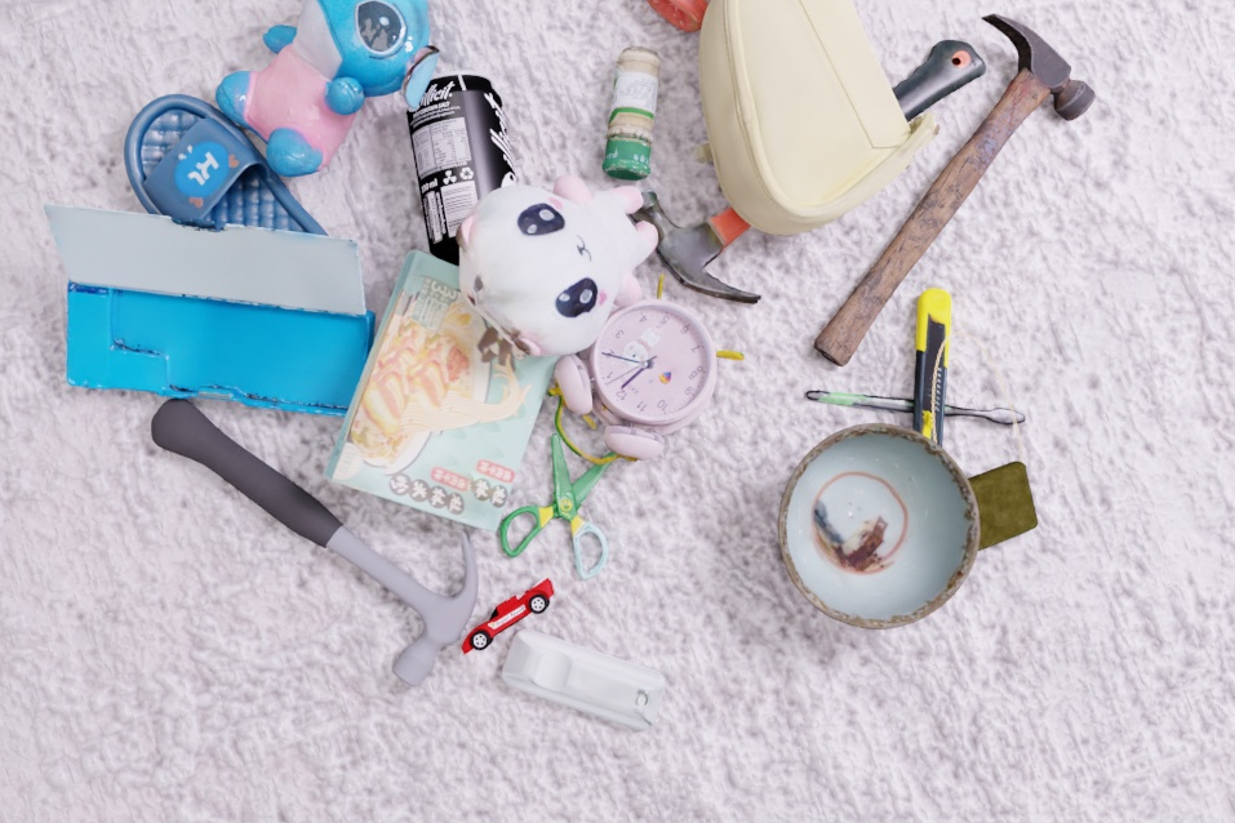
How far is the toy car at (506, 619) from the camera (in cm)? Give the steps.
Opposite edges: (461, 645), (553, 588)
Actual size parallel to the image plane ≈ 8.9 cm
Apparent size = √((553 - 461)² + (645 - 588)²) = 108 px
Focal length ≈ 1180 px
Depth = focal length · actual size / apparent size = 1180 · 8.9 / 108 = 97.2 cm
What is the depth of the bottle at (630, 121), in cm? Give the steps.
Opposite edges: (641, 47), (625, 179)
Actual size parallel to the image plane ≈ 11.4 cm
Apparent size = √((641 - 625)² + (179 - 47)²) = 133 px
Depth = focal length · actual size / apparent size = 1180 · 11.4 / 133 = 101.1 cm
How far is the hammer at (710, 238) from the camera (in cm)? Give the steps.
Opposite edges: (660, 234), (987, 67)
Actual size parallel to the image plane ≈ 31.7 cm
Apparent size = √((987 - 660)² + (234 - 67)²) = 367 px
Depth = focal length · actual size / apparent size = 1180 · 31.7 / 367 = 101.9 cm
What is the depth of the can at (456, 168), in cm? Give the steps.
Opposite edges: (428, 83), (457, 264)
Actual size parallel to the image plane ≈ 15.1 cm
Apparent size = √((457 - 428)² + (264 - 83)²) = 183 px
Depth = focal length · actual size / apparent size = 1180 · 15.1 / 183 = 97.4 cm
